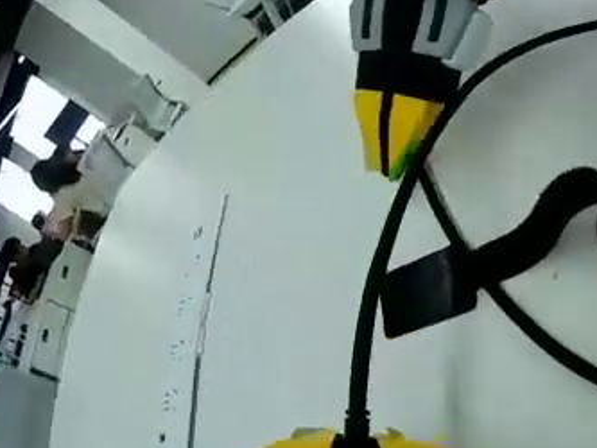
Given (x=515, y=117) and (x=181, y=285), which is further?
(x=181, y=285)

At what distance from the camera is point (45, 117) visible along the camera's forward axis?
5061 millimetres

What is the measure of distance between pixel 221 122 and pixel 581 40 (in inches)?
18.77

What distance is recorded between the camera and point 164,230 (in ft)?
1.59

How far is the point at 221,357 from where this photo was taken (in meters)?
0.25

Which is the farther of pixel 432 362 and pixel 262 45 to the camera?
pixel 262 45

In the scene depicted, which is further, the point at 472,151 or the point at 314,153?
the point at 314,153

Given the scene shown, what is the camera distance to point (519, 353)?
0.12 metres

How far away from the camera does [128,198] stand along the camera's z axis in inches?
33.29

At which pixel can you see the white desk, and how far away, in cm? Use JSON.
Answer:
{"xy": [282, 348], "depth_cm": 21.1}

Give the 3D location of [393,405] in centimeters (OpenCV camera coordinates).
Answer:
(3.9, 7.7, 14.4)

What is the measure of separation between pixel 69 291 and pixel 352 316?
7.417ft

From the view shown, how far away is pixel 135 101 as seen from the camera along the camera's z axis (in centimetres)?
289.2

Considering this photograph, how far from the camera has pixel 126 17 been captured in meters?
4.31

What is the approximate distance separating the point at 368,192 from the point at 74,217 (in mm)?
2321

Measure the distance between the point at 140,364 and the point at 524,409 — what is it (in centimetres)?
35.4

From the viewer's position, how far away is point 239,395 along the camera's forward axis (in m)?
0.22

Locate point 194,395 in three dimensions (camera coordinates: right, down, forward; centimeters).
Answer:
(-8.1, 12.5, 25.4)
